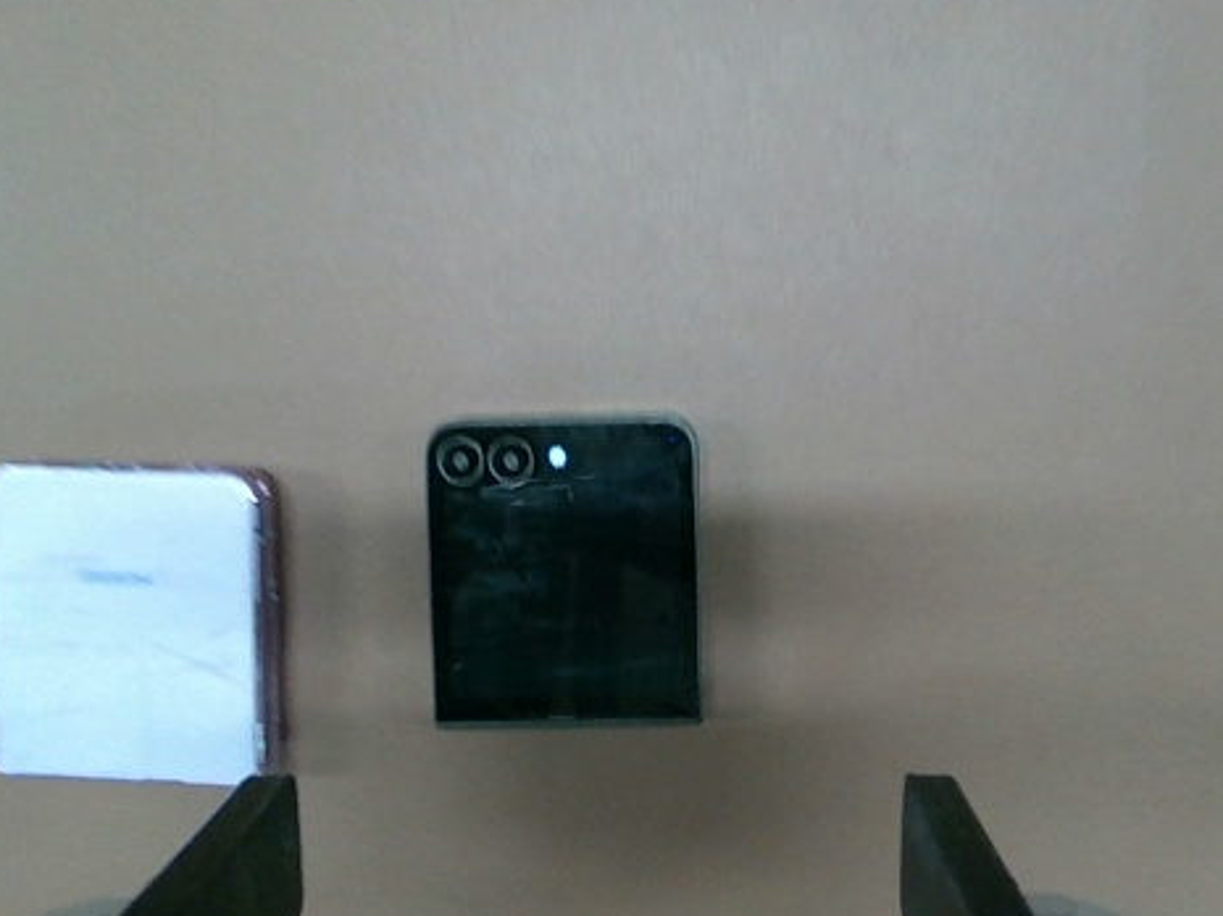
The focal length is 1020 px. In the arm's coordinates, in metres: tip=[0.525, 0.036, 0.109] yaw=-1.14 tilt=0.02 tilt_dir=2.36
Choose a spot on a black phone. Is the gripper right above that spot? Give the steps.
Black phone: pixel (564, 572)
Going straight down, the gripper lands at: (635, 612)
Error right in the image ≈ -0.019 m
Error up in the image ≈ 0.012 m
Image right, in the arm's axes = (cos(yaw), sin(yaw)) = (cos(-1.14), sin(-1.14)) = (0.418, -0.909)
Image up, in the arm's axes = (-sin(yaw), cos(yaw)) = (0.909, 0.418)
Move = error right × image right + error up × image up = -0.019 × (0.418, -0.909) + 0.012 × (0.909, 0.418) = (0.003, 0.022) m
Goal = tip + move = (0.525, 0.036) + (0.003, 0.022) = (0.528, 0.058) m
Distance to move = √(0.003² + 0.022²) = 0.022 m
Lined up (within 0.02 m)? 0.022 ≥ 0.02, so no
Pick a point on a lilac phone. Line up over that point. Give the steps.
Lilac phone: pixel (119, 622)
Going straight down, the gripper lands at: (635, 612)
Error right in the image ≈ -0.137 m
Error up in the image ≈ -0.001 m
Image right, in the arm's axes = (cos(yaw), sin(yaw)) = (cos(-1.14), sin(-1.14)) = (0.418, -0.909)
Image up, in the arm's axes = (-sin(yaw), cos(yaw)) = (0.909, 0.418)
Move = error right × image right + error up × image up = -0.137 × (0.418, -0.909) + (-0.001) × (0.909, 0.418) = (-0.058, 0.124) m
Goal = tip + move = (0.525, 0.036) + (-0.058, 0.124) = (0.467, 0.160) m
Distance to move = √((-0.058)² + 0.124²) = 0.137 m
Lined up already (within 0.02 m)? 0.137 ≥ 0.02, so no
